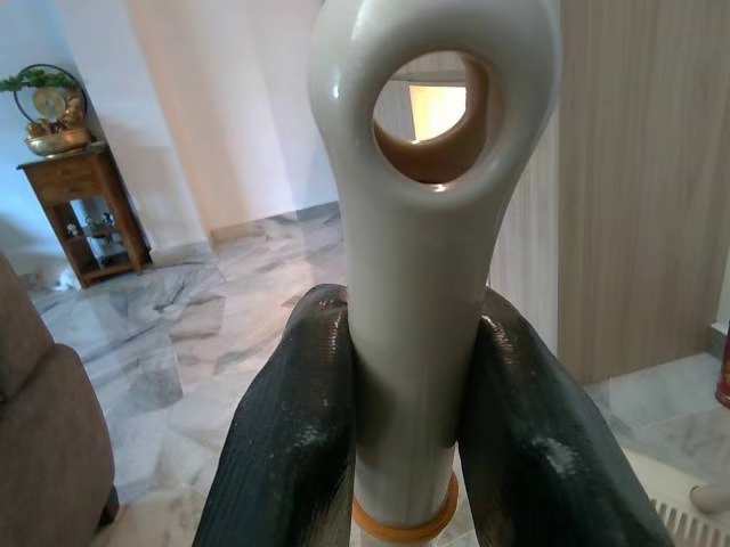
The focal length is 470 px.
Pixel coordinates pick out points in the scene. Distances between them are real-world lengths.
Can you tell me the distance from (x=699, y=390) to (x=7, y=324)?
1455 mm

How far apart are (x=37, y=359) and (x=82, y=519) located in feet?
1.02

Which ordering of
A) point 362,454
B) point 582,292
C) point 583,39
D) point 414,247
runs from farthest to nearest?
point 582,292 > point 583,39 > point 362,454 > point 414,247

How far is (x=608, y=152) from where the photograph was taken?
92.0cm

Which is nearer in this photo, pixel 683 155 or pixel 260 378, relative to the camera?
pixel 260 378

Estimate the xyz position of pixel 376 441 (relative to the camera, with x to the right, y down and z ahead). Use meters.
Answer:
(0.001, 0.029, 0.079)

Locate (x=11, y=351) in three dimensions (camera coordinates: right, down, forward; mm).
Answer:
(-629, 141, 814)

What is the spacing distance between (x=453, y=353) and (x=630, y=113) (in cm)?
100.8

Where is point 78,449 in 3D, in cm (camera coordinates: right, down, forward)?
(-55.9, 34.0, 88.5)

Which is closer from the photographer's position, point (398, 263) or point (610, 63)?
point (398, 263)

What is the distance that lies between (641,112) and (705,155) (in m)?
0.20

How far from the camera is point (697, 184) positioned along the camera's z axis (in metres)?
0.99

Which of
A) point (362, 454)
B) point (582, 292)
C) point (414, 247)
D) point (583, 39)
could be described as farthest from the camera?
point (582, 292)

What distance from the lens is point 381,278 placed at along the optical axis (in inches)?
2.51

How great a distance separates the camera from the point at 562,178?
926mm

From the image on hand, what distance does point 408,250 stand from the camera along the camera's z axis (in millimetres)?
61

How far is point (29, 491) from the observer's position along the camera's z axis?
0.77 metres

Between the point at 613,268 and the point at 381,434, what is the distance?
3.631ft

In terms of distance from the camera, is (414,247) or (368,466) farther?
(368,466)

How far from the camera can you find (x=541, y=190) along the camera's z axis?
3.301 feet

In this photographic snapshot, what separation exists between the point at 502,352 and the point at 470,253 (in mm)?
19

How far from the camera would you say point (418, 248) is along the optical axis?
0.198 ft

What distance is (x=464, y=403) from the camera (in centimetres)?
8.1
